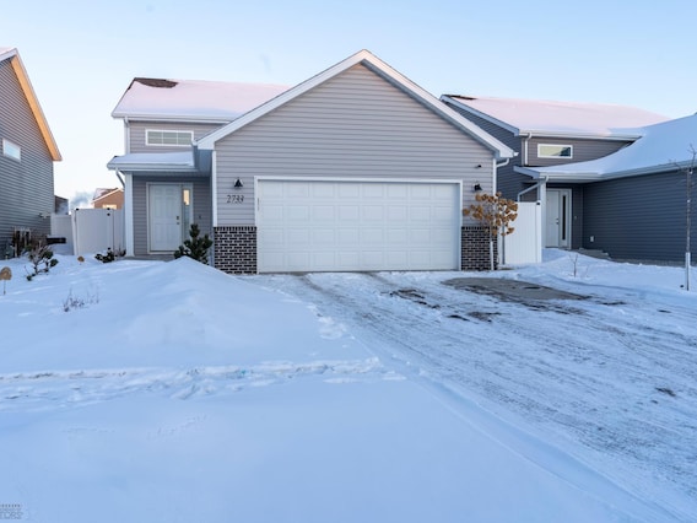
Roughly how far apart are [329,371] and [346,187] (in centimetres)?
845

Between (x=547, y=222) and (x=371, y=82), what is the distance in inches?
376

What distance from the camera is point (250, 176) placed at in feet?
37.7

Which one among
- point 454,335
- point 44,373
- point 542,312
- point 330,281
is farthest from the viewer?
point 330,281

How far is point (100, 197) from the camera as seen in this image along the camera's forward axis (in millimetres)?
42910

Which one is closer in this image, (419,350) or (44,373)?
(44,373)

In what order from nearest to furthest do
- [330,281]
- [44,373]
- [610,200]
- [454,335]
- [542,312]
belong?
[44,373], [454,335], [542,312], [330,281], [610,200]

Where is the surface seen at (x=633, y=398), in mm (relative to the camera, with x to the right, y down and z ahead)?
(2180, 1046, 3768)

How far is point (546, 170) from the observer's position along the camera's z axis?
16649 millimetres

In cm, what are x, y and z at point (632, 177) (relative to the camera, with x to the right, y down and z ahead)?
(948, -281, 1645)

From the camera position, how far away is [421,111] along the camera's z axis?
484 inches

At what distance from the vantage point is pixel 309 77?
37.8ft

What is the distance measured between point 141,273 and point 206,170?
6.31 m

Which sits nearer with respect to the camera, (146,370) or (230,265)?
(146,370)

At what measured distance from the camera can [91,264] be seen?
11463 millimetres

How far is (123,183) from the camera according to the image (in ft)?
50.1

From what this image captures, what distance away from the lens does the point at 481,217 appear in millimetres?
12513

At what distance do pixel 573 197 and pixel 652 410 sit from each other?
16.5 m

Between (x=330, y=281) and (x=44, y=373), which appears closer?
(x=44, y=373)

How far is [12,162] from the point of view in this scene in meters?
16.6

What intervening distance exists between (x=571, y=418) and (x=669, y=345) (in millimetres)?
2804

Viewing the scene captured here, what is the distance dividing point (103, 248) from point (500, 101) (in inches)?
683

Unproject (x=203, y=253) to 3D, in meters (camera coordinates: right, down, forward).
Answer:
(-3.32, -0.18, 11.11)
